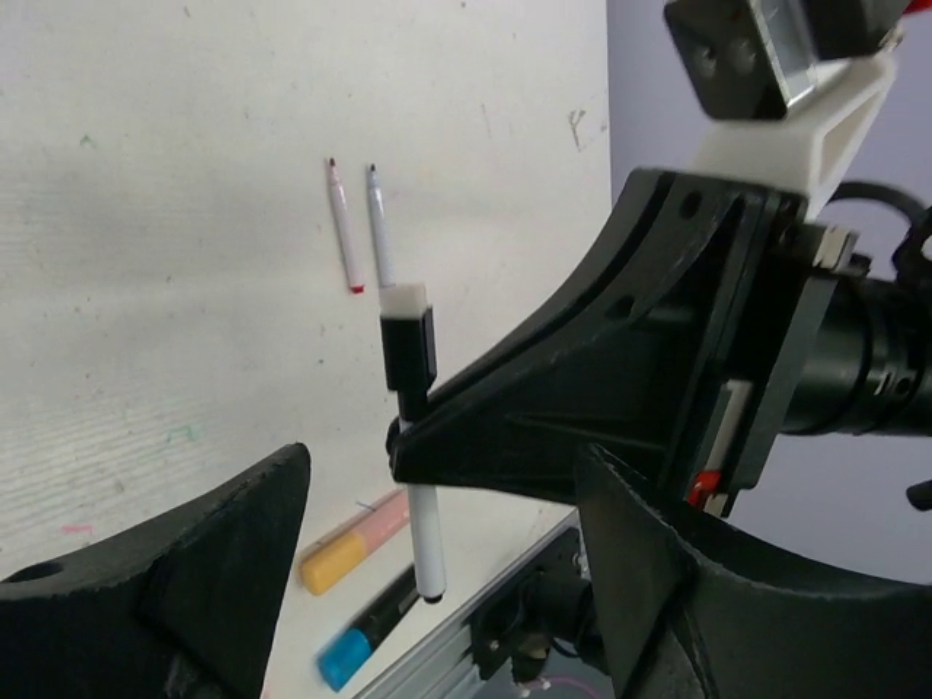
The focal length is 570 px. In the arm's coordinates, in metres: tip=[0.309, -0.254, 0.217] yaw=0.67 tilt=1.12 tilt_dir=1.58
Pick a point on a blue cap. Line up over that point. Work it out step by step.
Blue cap: pixel (347, 654)
Spot straight below the gripper: (119, 387)
Gap right in the picture: about 0.134 m
Gap up in the picture: about -0.195 m
Picture right, in the arm's axes = (cos(yaw), sin(yaw)) = (cos(0.67), sin(0.67)) = (0.784, 0.621)
Picture up, in the arm's axes = (-sin(yaw), cos(yaw)) = (-0.621, 0.784)
Move = gap right * picture right + gap up * picture up = 0.134 * (0.784, 0.621) + (-0.195) * (-0.621, 0.784) = (0.226, -0.070) m
Target = tip + move = (0.309, -0.254) + (0.226, -0.070) = (0.535, -0.324) m
Distance to move = sqrt(0.226^2 + (-0.070)^2) = 0.237 m
Already lined up (within 0.02 m)? 0.237 >= 0.02, so no
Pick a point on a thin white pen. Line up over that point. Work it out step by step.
Thin white pen: pixel (338, 197)
Spot straight below the gripper: (119, 387)
Gap right in the picture: about 0.130 m
Gap up in the picture: about 0.115 m
Picture right, in the arm's axes = (cos(yaw), sin(yaw)) = (cos(0.67), sin(0.67)) = (0.784, 0.621)
Picture up, in the arm's axes = (-sin(yaw), cos(yaw)) = (-0.621, 0.784)
Move = gap right * picture right + gap up * picture up = 0.130 * (0.784, 0.621) + 0.115 * (-0.621, 0.784) = (0.031, 0.171) m
Target = tip + move = (0.309, -0.254) + (0.031, 0.171) = (0.340, -0.083) m
Distance to move = sqrt(0.031^2 + 0.171^2) = 0.174 m
Already lined up (within 0.02 m)? 0.174 >= 0.02, so no
